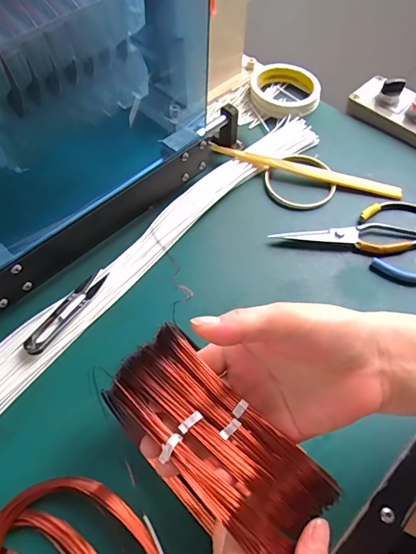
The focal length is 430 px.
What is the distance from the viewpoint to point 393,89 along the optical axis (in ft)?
1.878

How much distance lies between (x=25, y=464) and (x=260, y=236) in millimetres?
310

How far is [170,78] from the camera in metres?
0.550

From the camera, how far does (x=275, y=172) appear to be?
1.700ft

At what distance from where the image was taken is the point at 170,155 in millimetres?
457

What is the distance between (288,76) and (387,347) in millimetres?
506

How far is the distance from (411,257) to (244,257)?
0.598 ft

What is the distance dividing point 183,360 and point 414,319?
0.468 ft

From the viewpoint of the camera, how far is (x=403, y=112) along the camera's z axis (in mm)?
574

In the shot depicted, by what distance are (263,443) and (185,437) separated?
45 mm

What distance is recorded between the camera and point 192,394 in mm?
255

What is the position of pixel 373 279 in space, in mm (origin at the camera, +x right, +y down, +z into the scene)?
(172, 2, 444)

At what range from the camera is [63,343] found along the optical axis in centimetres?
39.0

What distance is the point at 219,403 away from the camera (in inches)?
9.89

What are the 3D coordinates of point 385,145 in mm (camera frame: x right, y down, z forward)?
(234, -174, 563)

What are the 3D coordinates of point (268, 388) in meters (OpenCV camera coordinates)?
(0.036, 0.067, 0.256)

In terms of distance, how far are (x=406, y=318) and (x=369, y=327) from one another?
3.8 centimetres

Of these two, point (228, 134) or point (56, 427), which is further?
point (228, 134)

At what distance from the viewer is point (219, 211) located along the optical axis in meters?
0.478

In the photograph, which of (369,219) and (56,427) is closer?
(56,427)

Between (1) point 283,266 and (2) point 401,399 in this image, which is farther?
(1) point 283,266

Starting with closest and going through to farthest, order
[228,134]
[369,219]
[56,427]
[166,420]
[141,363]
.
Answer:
[166,420]
[141,363]
[56,427]
[369,219]
[228,134]

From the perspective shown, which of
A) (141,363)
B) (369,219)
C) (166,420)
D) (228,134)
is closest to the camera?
(166,420)
